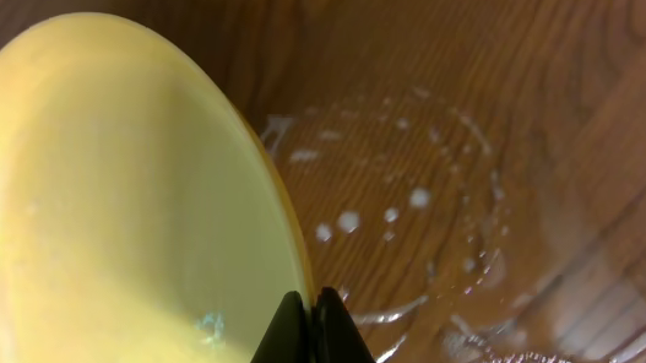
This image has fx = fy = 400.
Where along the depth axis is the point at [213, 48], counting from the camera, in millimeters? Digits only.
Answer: 279
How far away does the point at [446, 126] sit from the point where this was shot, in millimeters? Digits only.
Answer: 254
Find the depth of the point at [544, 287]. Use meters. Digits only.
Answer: 0.244
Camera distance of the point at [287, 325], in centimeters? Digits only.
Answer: 7.5
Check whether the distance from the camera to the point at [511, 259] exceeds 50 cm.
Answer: no
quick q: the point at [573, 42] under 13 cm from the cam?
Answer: no
